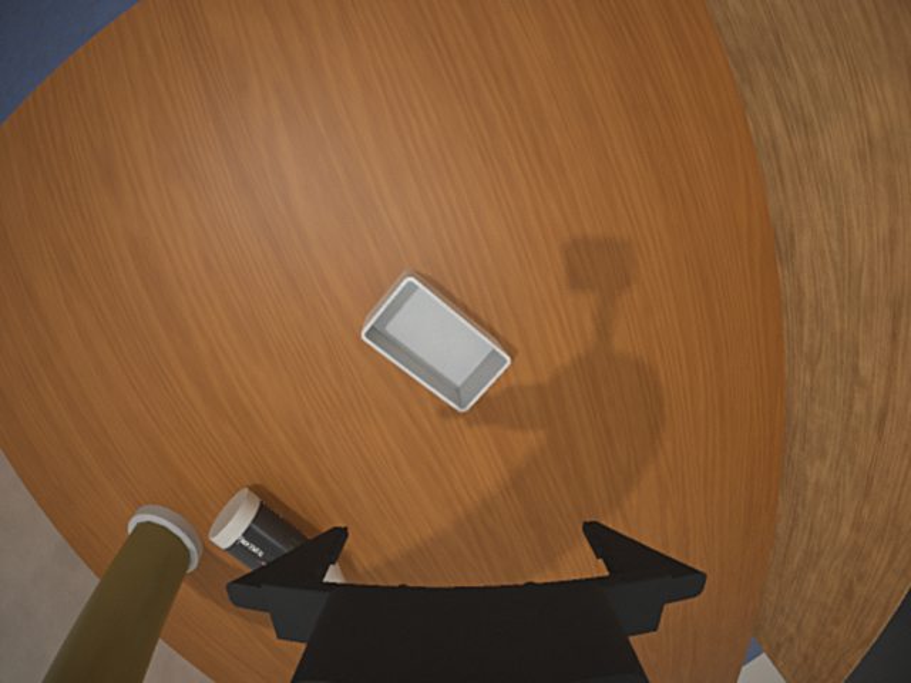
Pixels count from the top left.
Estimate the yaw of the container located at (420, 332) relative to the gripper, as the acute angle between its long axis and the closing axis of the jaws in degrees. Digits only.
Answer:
43
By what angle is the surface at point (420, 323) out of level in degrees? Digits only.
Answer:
0
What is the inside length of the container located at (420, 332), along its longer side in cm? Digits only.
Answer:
9.5
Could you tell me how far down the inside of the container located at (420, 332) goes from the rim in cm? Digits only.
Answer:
4.0
